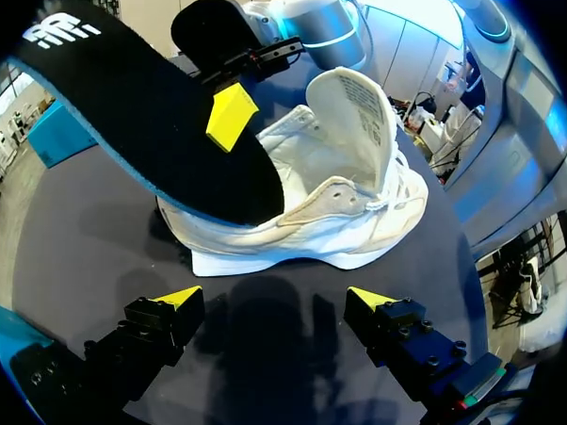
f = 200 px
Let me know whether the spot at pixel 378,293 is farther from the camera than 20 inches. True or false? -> false
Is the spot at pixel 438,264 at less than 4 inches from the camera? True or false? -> false
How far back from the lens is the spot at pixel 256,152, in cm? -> roughly 13.6 centimetres
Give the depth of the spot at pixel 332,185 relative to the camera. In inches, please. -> roughly 4.3 inches
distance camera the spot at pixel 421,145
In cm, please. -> roughly 170.5 centimetres
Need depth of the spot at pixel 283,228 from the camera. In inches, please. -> roughly 4.8 inches
